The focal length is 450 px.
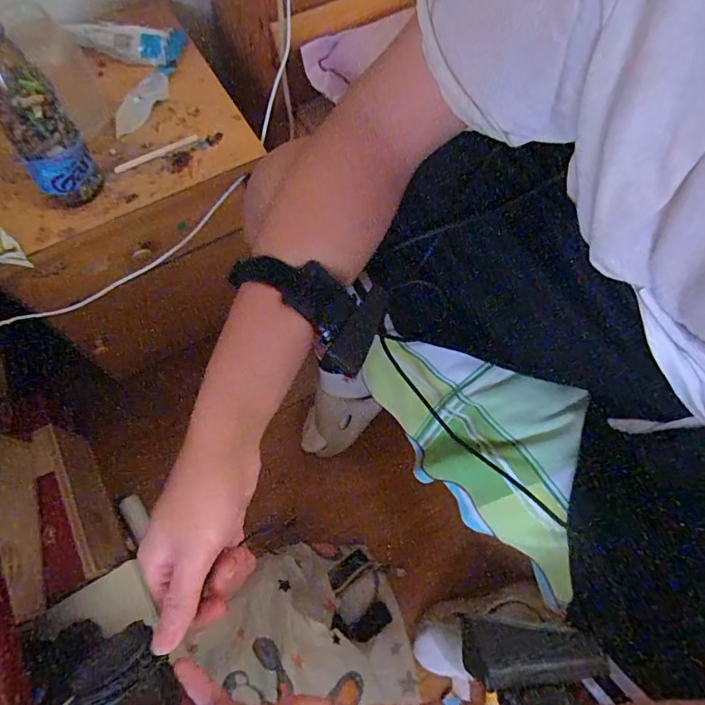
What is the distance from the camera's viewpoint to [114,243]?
54.0 centimetres

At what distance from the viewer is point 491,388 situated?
52.9 cm

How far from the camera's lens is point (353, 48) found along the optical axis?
2.037 ft

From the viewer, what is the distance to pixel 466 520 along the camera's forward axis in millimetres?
604

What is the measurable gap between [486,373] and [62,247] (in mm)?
511

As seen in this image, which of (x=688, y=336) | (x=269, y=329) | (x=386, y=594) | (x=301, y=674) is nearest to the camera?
(x=269, y=329)

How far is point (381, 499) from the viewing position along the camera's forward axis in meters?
0.872

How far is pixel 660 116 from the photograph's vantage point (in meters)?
0.251

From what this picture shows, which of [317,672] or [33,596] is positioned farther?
[317,672]

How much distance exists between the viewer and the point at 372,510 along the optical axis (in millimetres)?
862

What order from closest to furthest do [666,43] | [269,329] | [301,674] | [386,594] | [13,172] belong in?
[666,43] → [269,329] → [13,172] → [301,674] → [386,594]

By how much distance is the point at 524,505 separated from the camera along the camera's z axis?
0.512 metres

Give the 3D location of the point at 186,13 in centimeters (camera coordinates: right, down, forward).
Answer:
(-26.7, -54.1, 69.0)

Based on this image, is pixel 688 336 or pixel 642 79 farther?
pixel 688 336

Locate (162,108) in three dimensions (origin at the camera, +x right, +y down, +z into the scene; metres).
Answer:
(-0.251, -0.319, 0.563)

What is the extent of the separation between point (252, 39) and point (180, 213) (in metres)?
0.306

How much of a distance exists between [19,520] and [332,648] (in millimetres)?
445

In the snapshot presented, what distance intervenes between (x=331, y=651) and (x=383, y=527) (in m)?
0.269

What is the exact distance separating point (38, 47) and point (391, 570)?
924mm

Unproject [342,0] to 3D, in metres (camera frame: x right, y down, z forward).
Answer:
(-0.016, -0.448, 0.572)

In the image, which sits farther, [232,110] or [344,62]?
[344,62]

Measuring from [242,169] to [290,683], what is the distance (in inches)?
26.08

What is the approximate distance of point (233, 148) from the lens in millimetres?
558
